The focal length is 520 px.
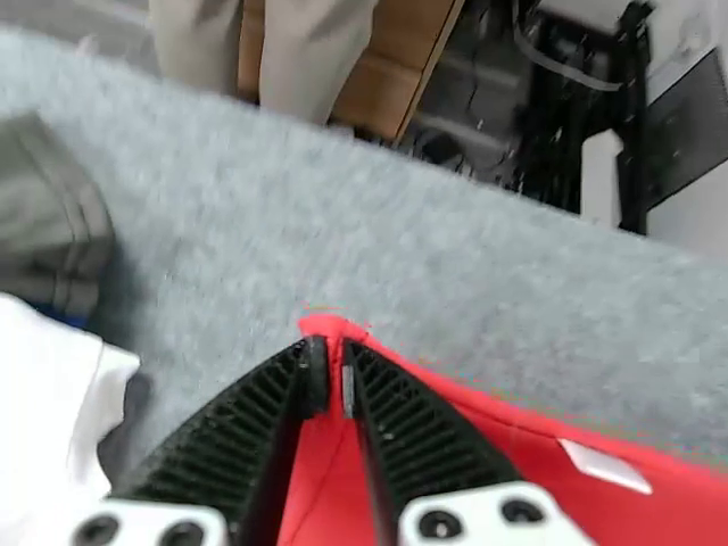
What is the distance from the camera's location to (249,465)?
0.087 metres

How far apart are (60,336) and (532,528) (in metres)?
0.225

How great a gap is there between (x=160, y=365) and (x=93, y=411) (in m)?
0.039

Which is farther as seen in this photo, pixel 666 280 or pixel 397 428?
pixel 666 280

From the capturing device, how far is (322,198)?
0.320 m

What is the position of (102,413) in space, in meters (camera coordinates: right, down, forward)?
(-0.116, 0.069, 0.245)

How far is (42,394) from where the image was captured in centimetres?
22.7

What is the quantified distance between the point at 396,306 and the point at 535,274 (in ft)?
0.295

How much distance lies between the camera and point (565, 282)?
31.6cm

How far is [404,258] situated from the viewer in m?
0.310

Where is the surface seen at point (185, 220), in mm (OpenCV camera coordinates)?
(-96, -27, 302)

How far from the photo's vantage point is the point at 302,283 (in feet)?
0.972

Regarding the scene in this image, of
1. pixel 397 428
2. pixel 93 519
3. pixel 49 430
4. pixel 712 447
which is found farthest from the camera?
pixel 712 447

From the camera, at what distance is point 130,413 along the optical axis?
25.9 cm

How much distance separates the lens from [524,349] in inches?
11.62

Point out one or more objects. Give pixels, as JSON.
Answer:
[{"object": "white tag", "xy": [604, 468]}, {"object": "red shirt", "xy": [546, 477]}]

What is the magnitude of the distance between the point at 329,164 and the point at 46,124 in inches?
6.41

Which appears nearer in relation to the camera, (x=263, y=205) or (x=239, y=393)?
(x=239, y=393)
